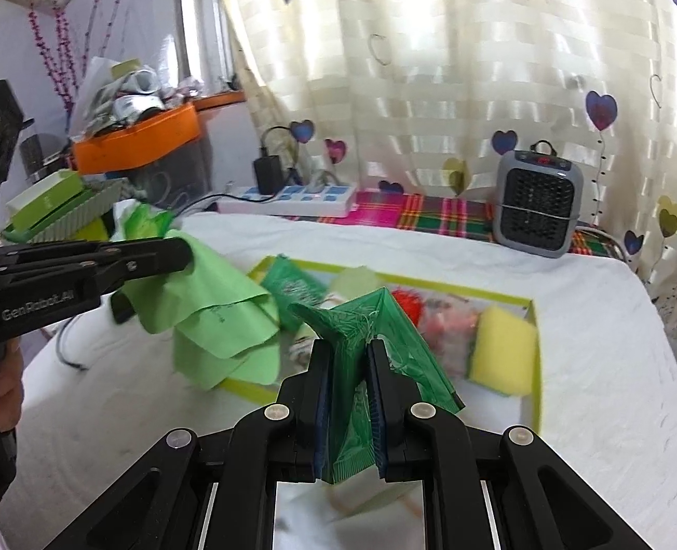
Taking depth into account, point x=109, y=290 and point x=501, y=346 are twenty-four centimetres apart.
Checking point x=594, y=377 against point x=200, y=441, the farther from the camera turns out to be point x=594, y=377.
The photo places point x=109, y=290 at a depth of eleven centimetres.
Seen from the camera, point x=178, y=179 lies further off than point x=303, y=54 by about fifteen centimetres.
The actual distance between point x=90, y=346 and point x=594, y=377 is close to fifty-three centimetres.
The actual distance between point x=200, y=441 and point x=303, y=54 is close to fifty-seven centimetres.
